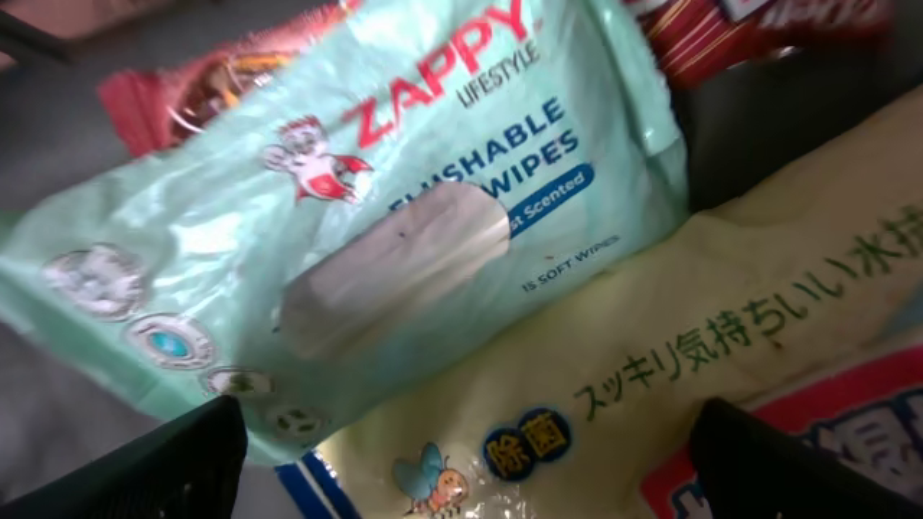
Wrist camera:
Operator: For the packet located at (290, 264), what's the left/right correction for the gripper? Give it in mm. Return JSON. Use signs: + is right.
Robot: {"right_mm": -33}
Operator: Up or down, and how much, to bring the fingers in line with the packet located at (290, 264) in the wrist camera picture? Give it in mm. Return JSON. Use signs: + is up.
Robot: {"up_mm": 32}
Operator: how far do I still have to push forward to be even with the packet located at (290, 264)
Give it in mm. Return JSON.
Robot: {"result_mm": 10}
